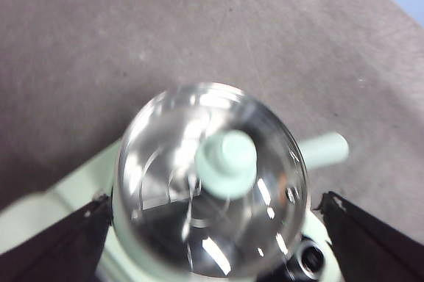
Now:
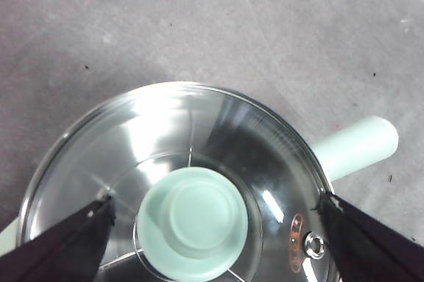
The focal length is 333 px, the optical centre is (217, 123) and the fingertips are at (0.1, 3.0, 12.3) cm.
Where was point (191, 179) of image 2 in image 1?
[232, 135]
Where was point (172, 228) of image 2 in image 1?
[223, 154]
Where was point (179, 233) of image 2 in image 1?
[228, 156]
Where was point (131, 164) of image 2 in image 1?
[179, 138]
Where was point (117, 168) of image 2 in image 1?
[170, 139]
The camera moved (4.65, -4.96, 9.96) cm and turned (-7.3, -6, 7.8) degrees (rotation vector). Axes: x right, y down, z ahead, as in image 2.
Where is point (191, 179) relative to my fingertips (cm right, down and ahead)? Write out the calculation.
Match in image 1: (232, 135)
Lens distortion: small
Without the rotation = (232, 135) rotated by (7.3, 6, -7.8) degrees = (266, 88)
Shift in y = 88 − 179 = -91 px
Pixels from centre = 88 − 123 = -35 px
Depth = (focal length × move down − pixels from centre × move ahead) ÷ shift = (333 × (-4.96) − (-35) × 9.96) ÷ (-91) = (-1651.68 − (-348.6)) ÷ (-91) = -1303.08 ÷ (-91) = 14.3 cm
Right of the camera = (x − centre x) × depth ÷ focal length = (191 − 217) × 14.3 ÷ 333 = -1.1 cm
Down from the camera = (y − centre y) × depth ÷ focal length = (179 − 123) × 14.3 ÷ 333 = 2.4 cm
From the fingertips = (right, down, depth) − fingertips = (-1.1, 2.4, 14.3) − (0.1, 3.0, 12.3) = (-1.2, -0.6, 2.0) cm
Would the fingertips close on that exact spot? no
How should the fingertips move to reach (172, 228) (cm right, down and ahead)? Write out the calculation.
Match in image 1: (223, 154)
Lens distortion: small
Without the rotation = (223, 154) rotated by (7.3, 6, -7.8) degrees = (259, 108)
Shift in y = 108 − 228 = -120 px
Pixels from centre = 108 − 123 = -15 px
Depth = (focal length × move down − pixels from centre × move ahead) ÷ shift = (333 × (-4.96) − (-15) × 9.96) ÷ (-120) = (-1651.68 − (-149.4)) ÷ (-120) = -1502.28 ÷ (-120) = 12.5 cm
Right of the camera = (x − centre x) × depth ÷ focal length = (172 − 217) × 12.5 ÷ 333 = -1.7 cm
Down from the camera = (y − centre y) × depth ÷ focal length = (228 − 123) × 12.5 ÷ 333 = 3.9 cm
From the fingertips = (right, down, depth) − fingertips = (-1.7, 3.9, 12.5) − (0.1, 3.0, 12.3) = (-1.8, 0.9, 0.2) cm
Would the fingertips close on that exact spot? yes
